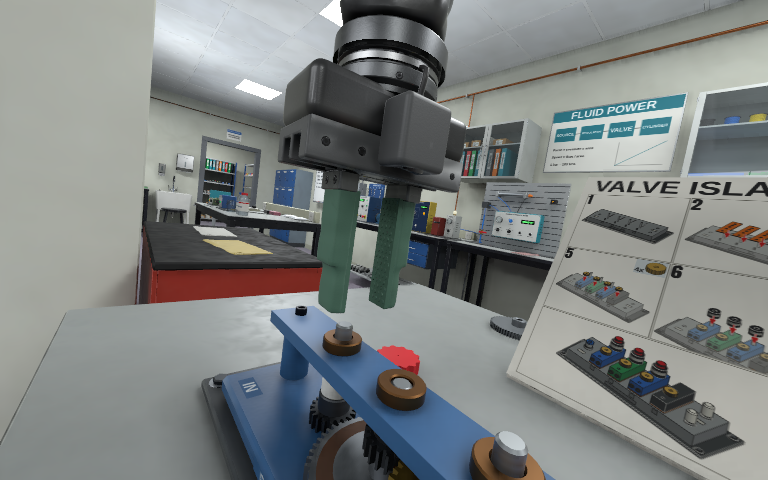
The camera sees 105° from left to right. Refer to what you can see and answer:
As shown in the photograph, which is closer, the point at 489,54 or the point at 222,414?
the point at 222,414

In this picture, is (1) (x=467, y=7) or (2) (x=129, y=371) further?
(1) (x=467, y=7)

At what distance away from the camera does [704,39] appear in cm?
211.8

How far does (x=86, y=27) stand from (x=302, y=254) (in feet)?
2.478

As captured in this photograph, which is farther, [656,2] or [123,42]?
[656,2]

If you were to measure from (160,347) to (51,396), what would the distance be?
8.9 centimetres

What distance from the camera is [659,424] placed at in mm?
257

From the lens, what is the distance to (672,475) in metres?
0.233

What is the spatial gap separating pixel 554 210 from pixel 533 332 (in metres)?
2.489

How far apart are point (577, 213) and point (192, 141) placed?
745.4cm

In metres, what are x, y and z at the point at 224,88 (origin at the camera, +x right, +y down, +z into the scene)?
(-2.800, -2.659, 5.162)

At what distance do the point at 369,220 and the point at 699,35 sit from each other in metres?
3.409

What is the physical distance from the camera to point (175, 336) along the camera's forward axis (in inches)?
13.29

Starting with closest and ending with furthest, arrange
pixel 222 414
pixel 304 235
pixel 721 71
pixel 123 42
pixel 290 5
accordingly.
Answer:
pixel 222 414 → pixel 123 42 → pixel 721 71 → pixel 290 5 → pixel 304 235

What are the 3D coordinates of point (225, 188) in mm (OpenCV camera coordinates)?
(-5094, -1655, 9452)

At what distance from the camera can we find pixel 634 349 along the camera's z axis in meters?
0.294

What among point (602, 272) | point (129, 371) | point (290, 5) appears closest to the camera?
point (129, 371)

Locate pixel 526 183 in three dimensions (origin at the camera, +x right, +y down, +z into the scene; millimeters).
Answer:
(1291, -512, 2664)

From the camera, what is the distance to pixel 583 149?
264.8 cm

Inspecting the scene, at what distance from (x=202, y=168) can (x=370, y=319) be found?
23.736 feet

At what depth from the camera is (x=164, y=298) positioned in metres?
0.713

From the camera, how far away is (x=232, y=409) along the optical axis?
21.7cm

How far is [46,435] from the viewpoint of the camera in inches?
7.53
